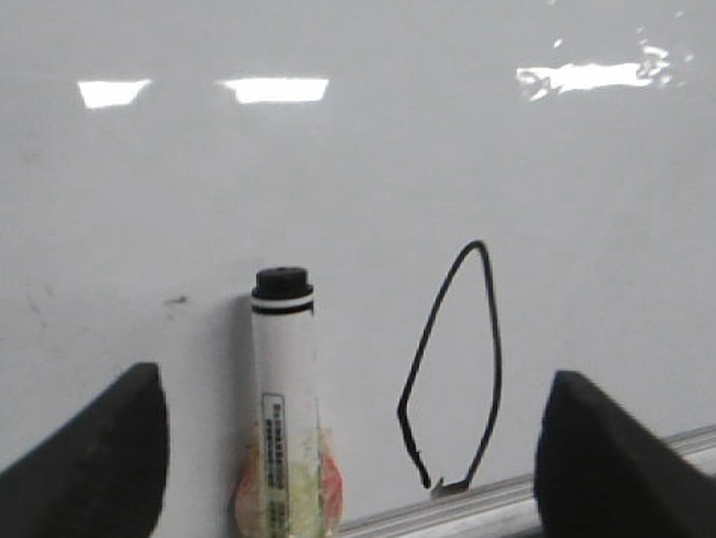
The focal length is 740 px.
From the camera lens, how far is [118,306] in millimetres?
187

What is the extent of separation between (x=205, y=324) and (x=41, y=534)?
0.127 m

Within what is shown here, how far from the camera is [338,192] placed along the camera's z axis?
0.666 feet

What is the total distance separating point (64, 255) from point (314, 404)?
0.072 meters

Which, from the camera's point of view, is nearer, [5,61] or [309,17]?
[5,61]

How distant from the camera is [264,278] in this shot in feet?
0.595

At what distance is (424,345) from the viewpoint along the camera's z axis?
0.741 feet

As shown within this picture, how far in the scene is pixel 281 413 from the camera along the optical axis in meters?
0.187

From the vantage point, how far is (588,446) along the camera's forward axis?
96mm

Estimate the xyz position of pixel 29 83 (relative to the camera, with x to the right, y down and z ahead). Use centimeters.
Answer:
(-7.4, -4.2, 16.7)

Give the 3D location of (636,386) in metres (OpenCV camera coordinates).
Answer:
(0.097, 0.041, 0.265)

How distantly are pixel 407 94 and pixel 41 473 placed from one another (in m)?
0.149

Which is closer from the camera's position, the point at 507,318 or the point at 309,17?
the point at 309,17

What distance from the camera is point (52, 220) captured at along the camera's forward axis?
176mm

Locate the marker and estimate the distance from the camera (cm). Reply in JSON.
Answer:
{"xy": [285, 404], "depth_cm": 18.6}

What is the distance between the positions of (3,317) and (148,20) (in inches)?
3.06

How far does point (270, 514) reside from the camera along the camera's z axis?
7.63 inches
